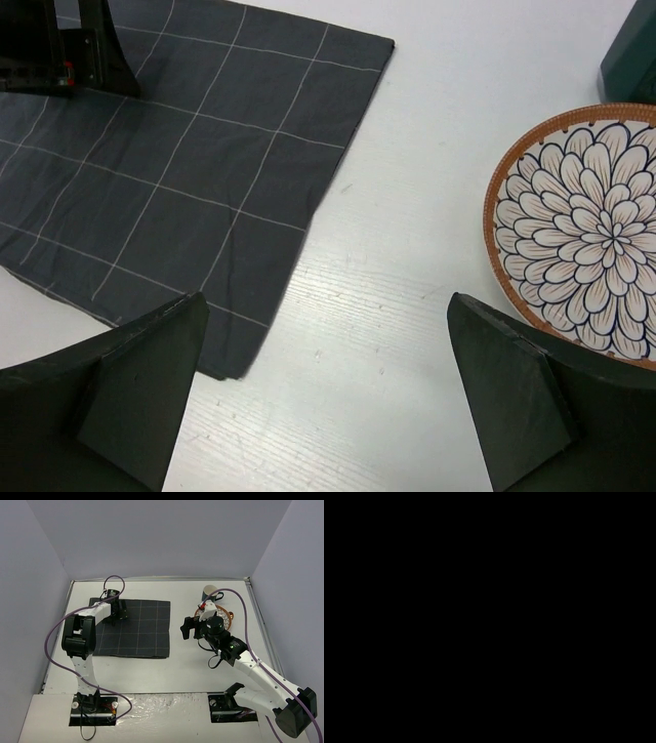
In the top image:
Ignoring sideways offset, the plate near (584, 231) is ahead of the fingertips along the approach axis by 13.3 centimeters.
The plate near (584, 231) is positioned to the gripper's right.
